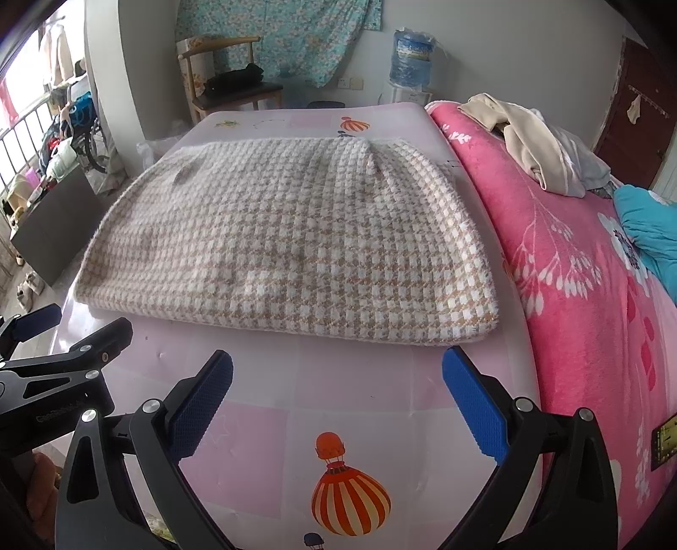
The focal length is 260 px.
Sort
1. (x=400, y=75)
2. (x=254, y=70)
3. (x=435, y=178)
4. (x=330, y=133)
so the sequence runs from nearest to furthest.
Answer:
(x=435, y=178) → (x=330, y=133) → (x=254, y=70) → (x=400, y=75)

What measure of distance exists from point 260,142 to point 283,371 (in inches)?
11.74

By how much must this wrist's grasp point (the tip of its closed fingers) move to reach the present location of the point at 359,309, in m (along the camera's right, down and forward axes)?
(0.018, -0.012, 0.082)

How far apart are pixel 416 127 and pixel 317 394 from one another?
0.518 meters

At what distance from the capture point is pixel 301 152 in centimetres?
29.6

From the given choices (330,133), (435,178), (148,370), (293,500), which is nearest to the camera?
(293,500)

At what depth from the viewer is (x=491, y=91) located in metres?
1.336

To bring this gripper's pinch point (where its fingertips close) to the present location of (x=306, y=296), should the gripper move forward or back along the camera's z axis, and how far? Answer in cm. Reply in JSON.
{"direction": "forward", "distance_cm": 7.9}

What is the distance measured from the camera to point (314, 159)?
0.292 m

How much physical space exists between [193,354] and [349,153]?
0.291 m

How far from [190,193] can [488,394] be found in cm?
32.2

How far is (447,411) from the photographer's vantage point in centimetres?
18.8

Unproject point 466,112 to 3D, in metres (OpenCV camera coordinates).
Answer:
(0.314, -0.403, 0.477)

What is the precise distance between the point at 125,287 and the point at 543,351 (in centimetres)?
46.2

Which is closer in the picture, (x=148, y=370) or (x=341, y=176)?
(x=148, y=370)

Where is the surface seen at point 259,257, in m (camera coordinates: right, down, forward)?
(-0.066, -0.019, 0.219)

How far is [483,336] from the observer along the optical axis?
19.8cm

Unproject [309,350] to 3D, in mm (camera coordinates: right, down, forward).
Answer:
(-23, 61, 220)

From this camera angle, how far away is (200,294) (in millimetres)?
205

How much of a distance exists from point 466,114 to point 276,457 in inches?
28.30

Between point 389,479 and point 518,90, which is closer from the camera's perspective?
point 389,479

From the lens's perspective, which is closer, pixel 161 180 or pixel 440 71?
pixel 161 180

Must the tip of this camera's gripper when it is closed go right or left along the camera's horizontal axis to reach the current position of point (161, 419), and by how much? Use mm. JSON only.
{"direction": "left", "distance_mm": 57}

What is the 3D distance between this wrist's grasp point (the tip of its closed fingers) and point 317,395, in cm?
9.1

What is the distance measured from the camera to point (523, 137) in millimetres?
381

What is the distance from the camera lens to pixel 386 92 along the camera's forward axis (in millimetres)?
1391

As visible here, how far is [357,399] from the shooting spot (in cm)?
19.7
